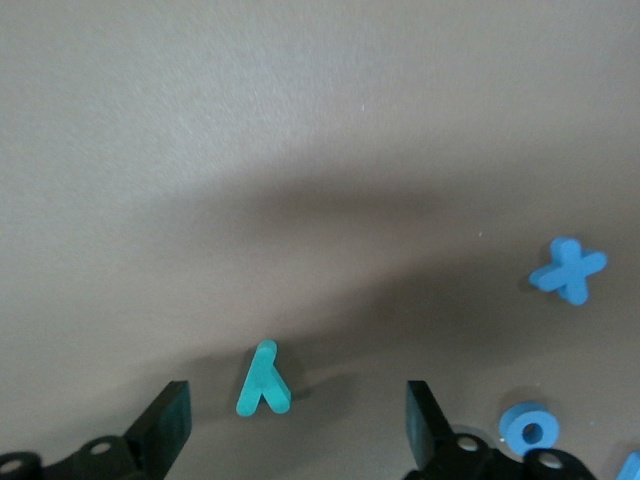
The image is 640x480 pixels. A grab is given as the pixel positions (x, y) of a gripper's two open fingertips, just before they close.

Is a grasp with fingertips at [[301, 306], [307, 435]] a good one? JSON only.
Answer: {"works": false, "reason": "slips"}

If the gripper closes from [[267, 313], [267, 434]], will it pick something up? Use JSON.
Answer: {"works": true}

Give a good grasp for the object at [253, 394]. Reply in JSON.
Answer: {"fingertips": [[233, 446], [293, 304]]}

